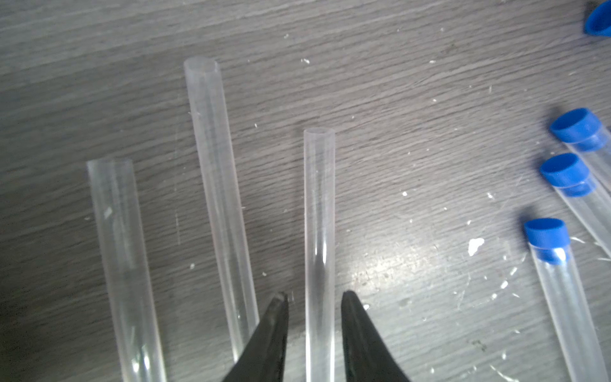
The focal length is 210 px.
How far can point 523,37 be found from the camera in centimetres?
12.0

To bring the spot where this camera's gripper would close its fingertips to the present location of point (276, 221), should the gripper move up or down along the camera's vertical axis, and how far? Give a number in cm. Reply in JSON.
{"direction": "up", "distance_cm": 3.3}

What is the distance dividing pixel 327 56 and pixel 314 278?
10.8cm

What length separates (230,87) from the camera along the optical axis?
0.107 metres

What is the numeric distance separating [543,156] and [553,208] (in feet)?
0.096

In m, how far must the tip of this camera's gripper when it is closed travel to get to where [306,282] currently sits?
0.016

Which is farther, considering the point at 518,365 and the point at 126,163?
the point at 518,365

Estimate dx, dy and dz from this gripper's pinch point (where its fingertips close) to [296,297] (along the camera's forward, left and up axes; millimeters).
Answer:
(16, 6, -4)

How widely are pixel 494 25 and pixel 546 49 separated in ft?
0.112

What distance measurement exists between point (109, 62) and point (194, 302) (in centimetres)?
11.6

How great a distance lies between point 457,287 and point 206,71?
16.8cm

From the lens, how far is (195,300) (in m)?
0.107

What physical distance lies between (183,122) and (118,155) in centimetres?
3.4

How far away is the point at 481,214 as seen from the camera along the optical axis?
120mm

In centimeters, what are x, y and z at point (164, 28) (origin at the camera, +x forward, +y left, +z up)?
(10.4, 7.1, 7.2)

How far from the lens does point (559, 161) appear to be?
0.116 m

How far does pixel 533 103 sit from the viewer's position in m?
0.122

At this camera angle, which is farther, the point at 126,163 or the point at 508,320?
the point at 508,320

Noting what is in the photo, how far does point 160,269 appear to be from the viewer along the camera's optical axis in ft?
0.345

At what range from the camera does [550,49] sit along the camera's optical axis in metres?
0.122

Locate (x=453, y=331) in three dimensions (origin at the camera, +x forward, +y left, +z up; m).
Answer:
(0.119, -0.081, -0.077)

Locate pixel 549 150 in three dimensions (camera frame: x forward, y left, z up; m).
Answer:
(0.123, -0.139, 0.018)

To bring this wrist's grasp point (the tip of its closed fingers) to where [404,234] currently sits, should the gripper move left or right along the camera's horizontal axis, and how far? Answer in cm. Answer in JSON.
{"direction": "right", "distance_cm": 5.2}

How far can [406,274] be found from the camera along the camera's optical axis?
0.382 feet
